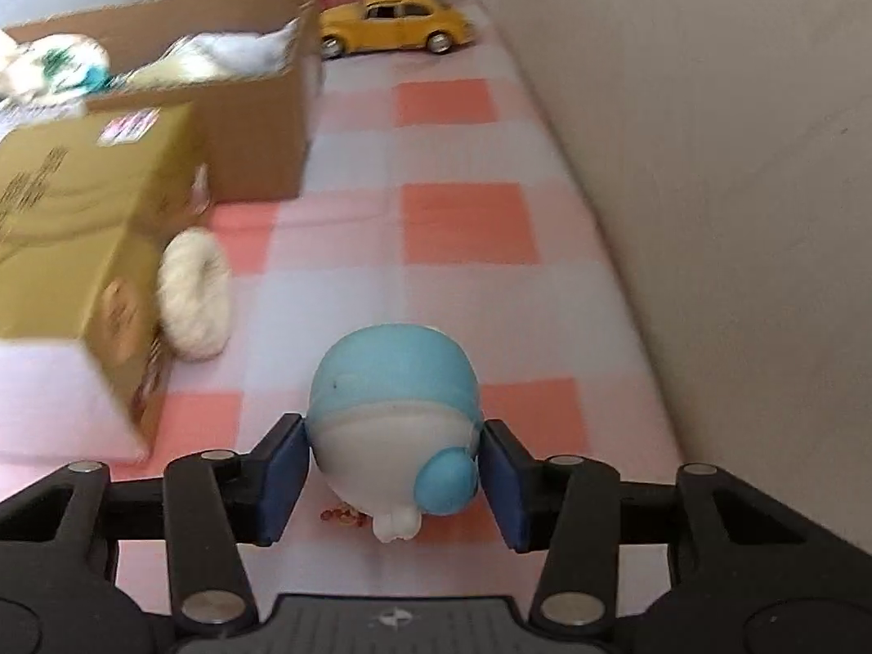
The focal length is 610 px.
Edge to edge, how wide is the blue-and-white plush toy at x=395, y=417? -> 0.04 meters
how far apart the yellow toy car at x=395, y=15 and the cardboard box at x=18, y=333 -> 0.33 meters
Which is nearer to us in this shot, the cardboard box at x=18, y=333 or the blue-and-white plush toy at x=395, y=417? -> the blue-and-white plush toy
